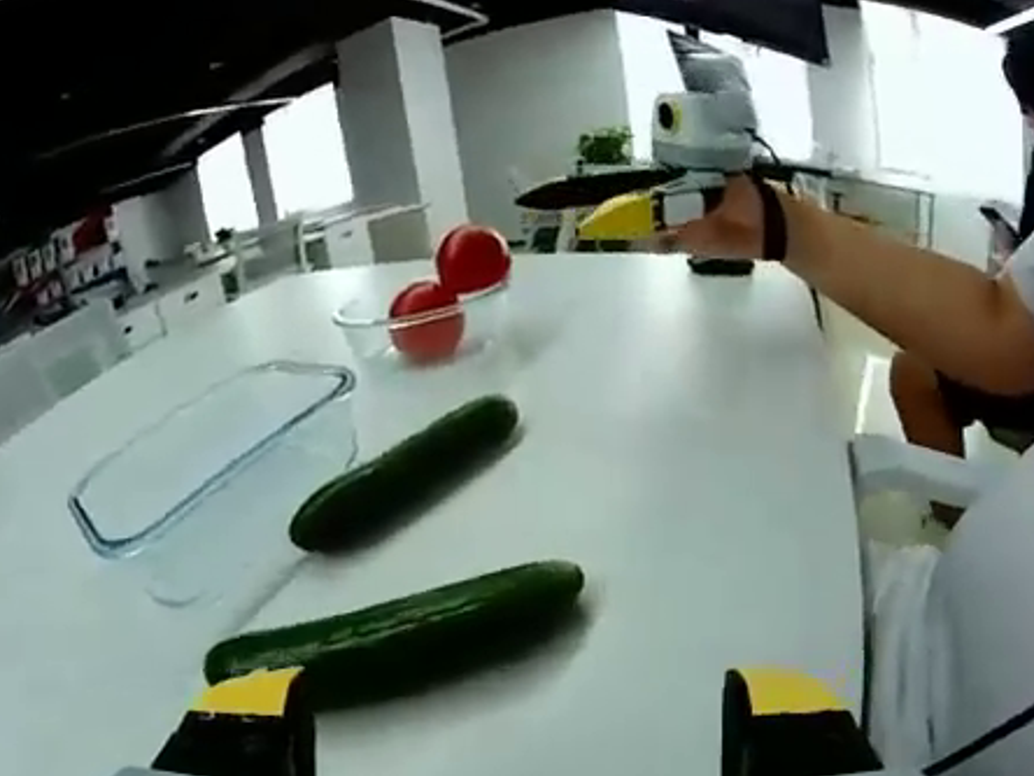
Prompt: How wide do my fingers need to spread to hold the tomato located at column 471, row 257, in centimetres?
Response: Somewhere near 6.3 centimetres.

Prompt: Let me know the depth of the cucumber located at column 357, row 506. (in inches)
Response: Roughly 9.6 inches.

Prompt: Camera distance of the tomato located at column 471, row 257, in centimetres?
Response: Estimated at 40.4 centimetres.

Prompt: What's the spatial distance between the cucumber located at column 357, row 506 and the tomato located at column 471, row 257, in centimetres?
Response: About 25.2 centimetres.

